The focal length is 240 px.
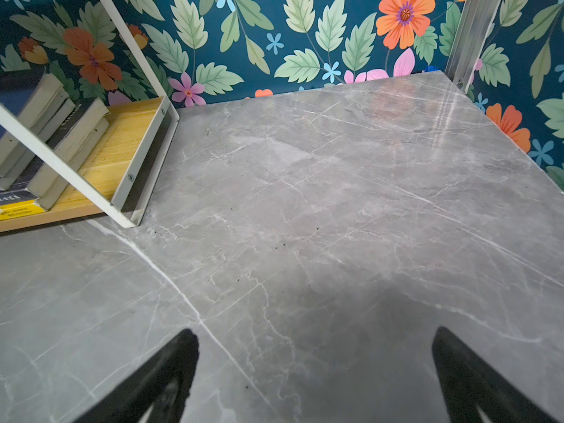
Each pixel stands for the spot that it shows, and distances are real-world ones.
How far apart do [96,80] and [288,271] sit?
0.47 meters

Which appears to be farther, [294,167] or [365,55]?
[365,55]

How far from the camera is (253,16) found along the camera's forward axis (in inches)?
13.91

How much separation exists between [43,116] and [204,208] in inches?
7.02

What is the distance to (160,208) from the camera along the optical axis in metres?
0.28

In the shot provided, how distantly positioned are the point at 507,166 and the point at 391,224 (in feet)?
0.47

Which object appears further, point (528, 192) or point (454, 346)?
point (528, 192)

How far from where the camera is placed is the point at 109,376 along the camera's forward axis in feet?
0.60

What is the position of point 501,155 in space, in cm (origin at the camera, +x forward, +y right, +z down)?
(22.6, 23.5, -5.6)

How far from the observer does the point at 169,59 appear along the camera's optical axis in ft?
1.32

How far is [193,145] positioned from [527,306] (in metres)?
0.38

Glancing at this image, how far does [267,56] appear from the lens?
0.39 meters

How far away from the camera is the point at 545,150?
10.05 inches

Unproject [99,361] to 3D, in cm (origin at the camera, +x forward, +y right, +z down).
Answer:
(19.1, -12.8, 10.0)

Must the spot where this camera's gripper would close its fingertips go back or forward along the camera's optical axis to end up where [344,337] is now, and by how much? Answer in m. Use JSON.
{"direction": "forward", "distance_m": 0.067}

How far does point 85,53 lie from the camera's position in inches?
16.02

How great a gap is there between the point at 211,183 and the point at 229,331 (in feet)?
0.52

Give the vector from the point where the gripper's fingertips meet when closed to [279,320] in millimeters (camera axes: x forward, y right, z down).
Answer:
(83, -12, 28)

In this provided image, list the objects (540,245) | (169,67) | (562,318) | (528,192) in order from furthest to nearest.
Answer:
(169,67) > (528,192) > (540,245) > (562,318)

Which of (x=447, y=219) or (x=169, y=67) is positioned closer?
(x=447, y=219)

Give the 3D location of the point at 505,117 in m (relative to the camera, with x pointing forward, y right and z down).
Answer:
(0.307, 0.329, -0.130)

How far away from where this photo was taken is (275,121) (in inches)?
13.54

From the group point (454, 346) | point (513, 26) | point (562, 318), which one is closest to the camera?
point (454, 346)

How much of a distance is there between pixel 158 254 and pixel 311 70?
0.35 meters

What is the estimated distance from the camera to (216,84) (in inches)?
16.78

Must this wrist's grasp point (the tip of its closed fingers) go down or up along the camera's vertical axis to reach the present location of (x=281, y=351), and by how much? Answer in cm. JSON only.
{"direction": "down", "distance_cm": 4.2}

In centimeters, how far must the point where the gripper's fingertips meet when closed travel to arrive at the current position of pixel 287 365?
8.1
